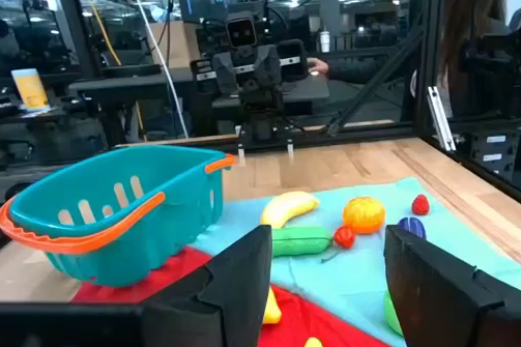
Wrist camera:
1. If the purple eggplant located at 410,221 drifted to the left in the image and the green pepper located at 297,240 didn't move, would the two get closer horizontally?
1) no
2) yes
2
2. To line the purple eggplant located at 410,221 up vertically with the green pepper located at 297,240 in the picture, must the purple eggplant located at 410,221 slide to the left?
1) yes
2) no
1
